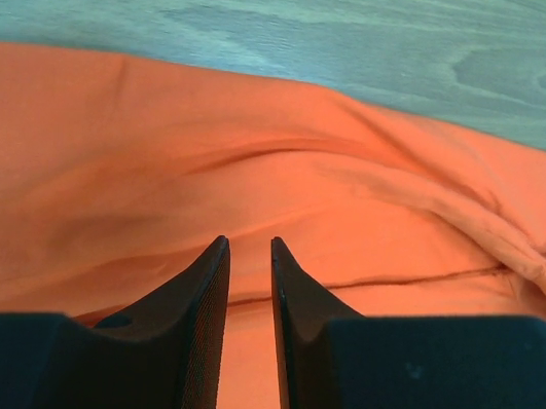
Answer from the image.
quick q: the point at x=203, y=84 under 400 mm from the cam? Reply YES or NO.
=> YES
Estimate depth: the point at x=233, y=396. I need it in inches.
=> 8.8 in or so.
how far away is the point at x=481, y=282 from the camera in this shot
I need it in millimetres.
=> The point at x=481, y=282 sits about 327 mm away.
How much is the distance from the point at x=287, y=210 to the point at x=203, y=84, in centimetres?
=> Straight line: 7.8 cm.
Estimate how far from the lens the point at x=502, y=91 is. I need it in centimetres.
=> Depth: 29.6 cm.
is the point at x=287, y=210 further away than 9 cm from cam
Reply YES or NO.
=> YES
